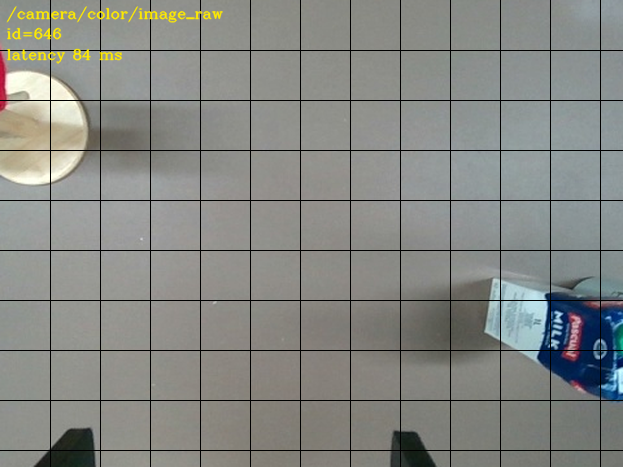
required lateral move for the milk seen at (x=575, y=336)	right
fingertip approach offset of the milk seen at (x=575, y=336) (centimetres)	31.0
